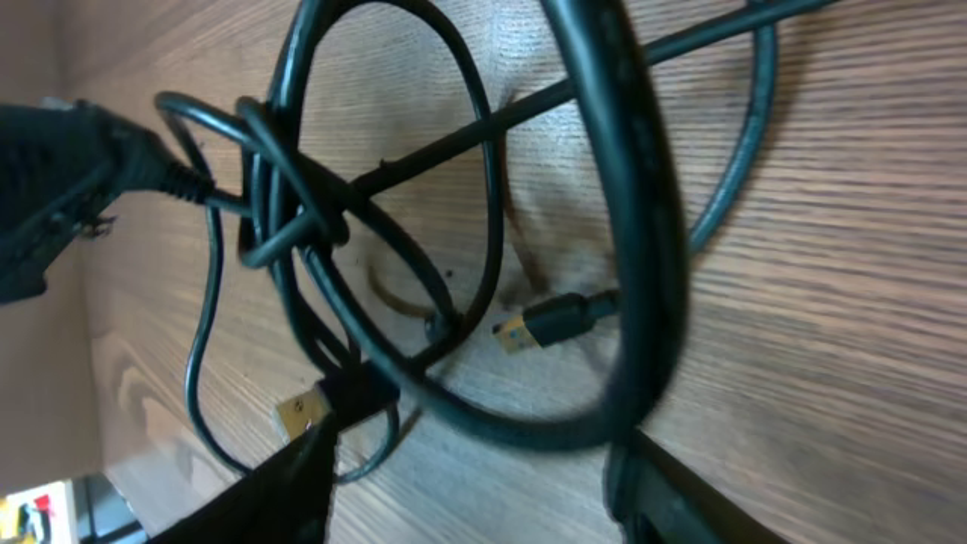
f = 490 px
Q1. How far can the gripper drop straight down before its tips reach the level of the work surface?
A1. 8.3 cm.

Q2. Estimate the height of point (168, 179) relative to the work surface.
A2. 9.6 cm.

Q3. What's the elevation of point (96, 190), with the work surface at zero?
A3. 11.1 cm.

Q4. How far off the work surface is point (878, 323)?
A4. 0.0 cm.

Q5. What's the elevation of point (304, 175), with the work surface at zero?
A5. 8.8 cm.

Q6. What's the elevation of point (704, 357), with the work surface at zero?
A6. 0.0 cm.

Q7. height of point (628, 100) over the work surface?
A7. 9.5 cm.

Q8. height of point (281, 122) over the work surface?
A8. 8.8 cm.

